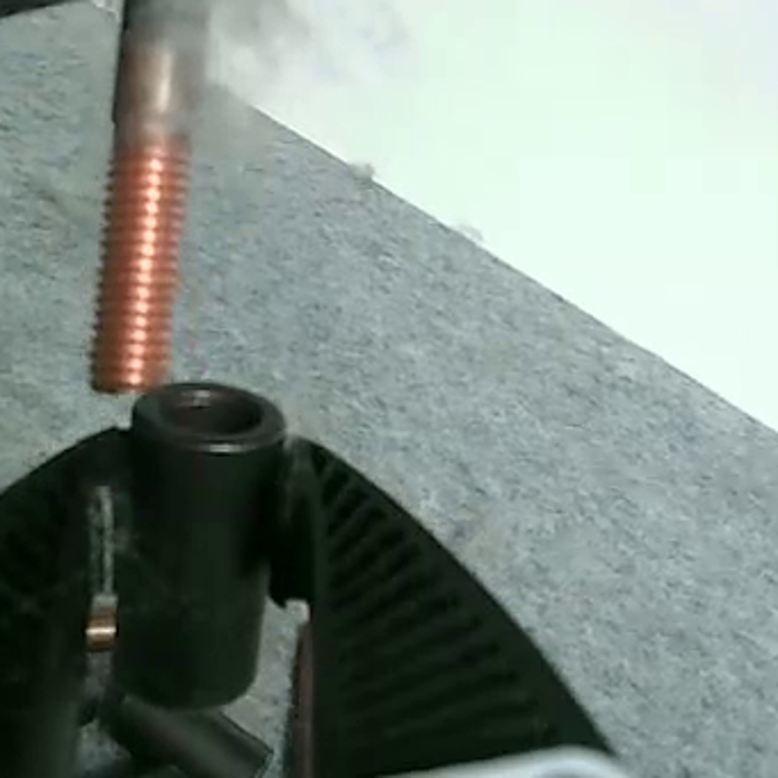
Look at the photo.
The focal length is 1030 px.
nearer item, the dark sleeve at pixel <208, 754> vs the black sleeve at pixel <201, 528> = black sleeve
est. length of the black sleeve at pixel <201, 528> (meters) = 0.040
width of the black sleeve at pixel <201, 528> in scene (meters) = 0.018
